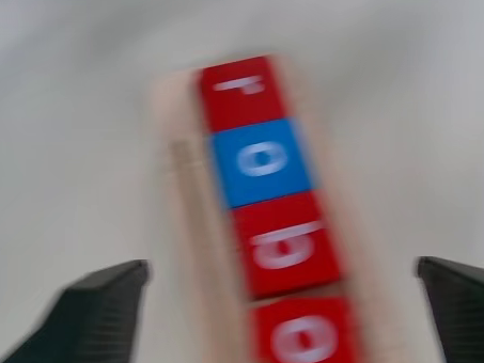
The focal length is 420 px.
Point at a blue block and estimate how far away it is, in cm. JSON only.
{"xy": [260, 158], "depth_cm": 14.1}
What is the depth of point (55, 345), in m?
0.062
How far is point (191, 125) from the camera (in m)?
0.160
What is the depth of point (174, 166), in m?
0.156
